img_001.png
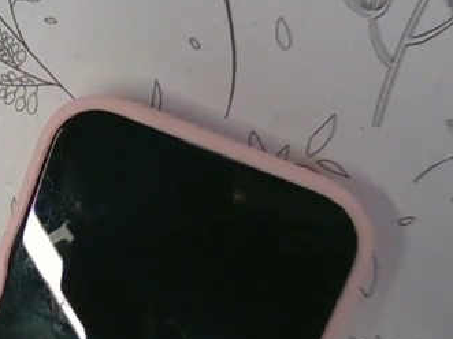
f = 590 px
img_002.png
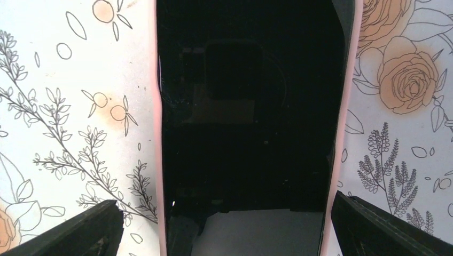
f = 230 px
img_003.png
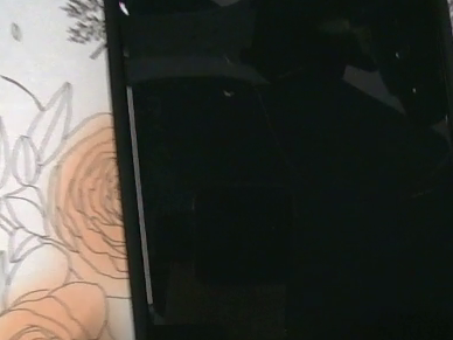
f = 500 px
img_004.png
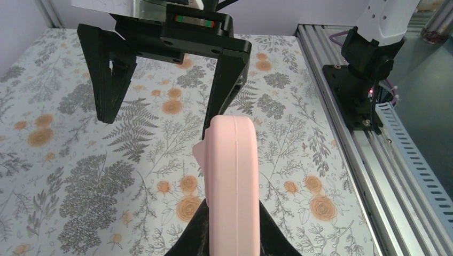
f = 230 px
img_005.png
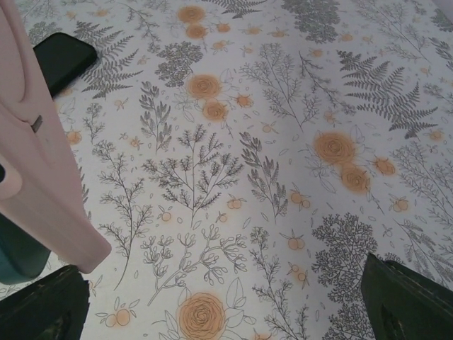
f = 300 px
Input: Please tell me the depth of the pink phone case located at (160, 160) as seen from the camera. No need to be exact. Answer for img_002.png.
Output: 10 cm
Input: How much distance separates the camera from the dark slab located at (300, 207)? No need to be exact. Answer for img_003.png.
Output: 11 cm
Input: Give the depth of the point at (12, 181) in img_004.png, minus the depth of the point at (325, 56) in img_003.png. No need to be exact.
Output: 24 cm
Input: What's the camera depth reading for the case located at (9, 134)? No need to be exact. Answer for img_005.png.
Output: 8 cm
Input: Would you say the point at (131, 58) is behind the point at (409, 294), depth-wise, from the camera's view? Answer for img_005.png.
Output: yes
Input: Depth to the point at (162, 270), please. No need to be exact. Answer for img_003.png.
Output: 11 cm
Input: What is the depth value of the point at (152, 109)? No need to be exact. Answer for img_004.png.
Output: 46 cm
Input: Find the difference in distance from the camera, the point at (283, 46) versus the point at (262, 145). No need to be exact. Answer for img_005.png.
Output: 8 cm
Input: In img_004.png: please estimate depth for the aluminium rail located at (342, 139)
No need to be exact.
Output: 44 cm
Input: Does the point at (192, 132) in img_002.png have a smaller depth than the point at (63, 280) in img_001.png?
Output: yes
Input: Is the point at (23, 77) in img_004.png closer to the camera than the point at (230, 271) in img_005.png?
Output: no
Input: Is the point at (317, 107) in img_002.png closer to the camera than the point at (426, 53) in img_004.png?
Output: yes
